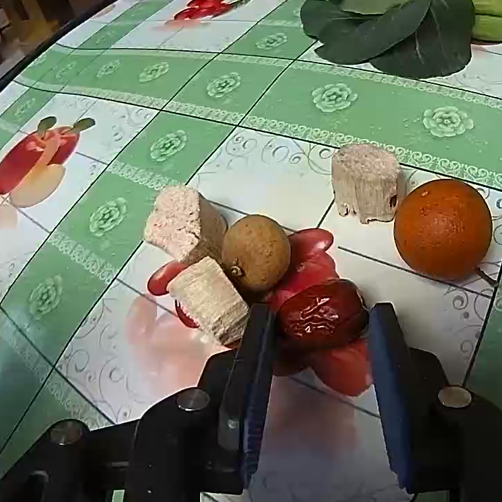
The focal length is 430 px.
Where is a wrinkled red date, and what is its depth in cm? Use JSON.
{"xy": [321, 318], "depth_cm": 11.8}
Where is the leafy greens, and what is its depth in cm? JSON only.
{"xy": [393, 19], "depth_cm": 21.5}
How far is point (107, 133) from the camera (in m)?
0.232
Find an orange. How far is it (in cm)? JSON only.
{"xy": [443, 229], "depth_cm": 11.9}
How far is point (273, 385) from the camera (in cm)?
12.5
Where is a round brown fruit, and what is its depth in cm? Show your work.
Location: (257, 253)
Edge pixels: (229, 227), (280, 279)
Size in the image = √((280 − 229)² + (279 − 227)²) = 73 px
Actual size ≈ 2.4 cm
Depth = focal length × actual size / size in the image = 430 × 2.4 / 73 = 14.1 cm
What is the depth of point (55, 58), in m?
0.341
